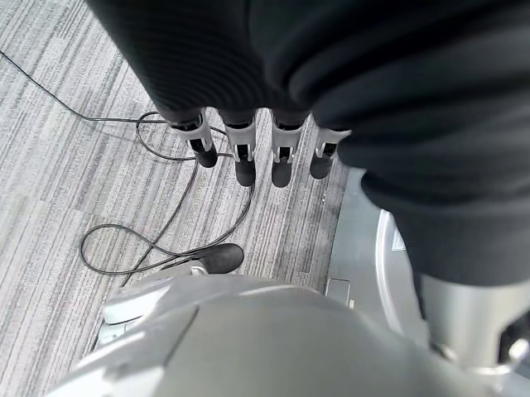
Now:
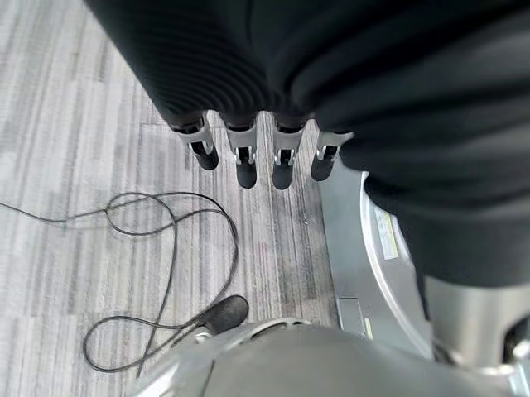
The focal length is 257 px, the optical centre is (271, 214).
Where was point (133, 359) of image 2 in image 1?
[123, 268]
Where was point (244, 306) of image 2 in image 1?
[240, 256]
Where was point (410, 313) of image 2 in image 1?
[401, 304]
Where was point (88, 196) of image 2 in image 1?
[123, 105]
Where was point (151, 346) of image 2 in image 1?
[143, 263]
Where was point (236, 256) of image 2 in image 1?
[246, 209]
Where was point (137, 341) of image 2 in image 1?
[132, 254]
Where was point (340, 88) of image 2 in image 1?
on the gripper
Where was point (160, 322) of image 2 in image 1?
[157, 244]
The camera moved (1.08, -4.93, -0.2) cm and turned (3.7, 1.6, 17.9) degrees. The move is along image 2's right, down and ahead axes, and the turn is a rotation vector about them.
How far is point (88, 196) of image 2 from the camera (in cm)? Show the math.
In image 1: (123, 105)
Lens distortion: small
Corrected for the turn = (123, 105) rotated by (-3.7, -1.6, -17.9) degrees = (92, 173)
Parallax in y = 173 − 196 = -23 px
Pixels from centre = 173 − 214 = -41 px
Depth = (focal length × move down − pixels from centre × move ahead) ÷ parallax = (257 × (-4.93) − (-41) × (-0.2)) ÷ (-23) = (-1267.01 − 8.2) ÷ (-23) = -1275.21 ÷ (-23) = 55.4 cm
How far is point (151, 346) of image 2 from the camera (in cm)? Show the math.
In image 1: (143, 263)
Lens distortion: small
Corrected for the turn = (143, 263) rotated by (-3.7, -1.6, -17.9) degrees = (156, 321)
Parallax in y = 321 − 346 = -25 px
Pixels from centre = 321 − 214 = 107 px
Depth = (focal length × move down − pixels from centre × move ahead) ÷ parallax = (257 × (-4.93) − 107 × (-0.2)) ÷ (-25) = (-1267.01 − (-21.4)) ÷ (-25) = -1245.61 ÷ (-25) = 49.8 cm
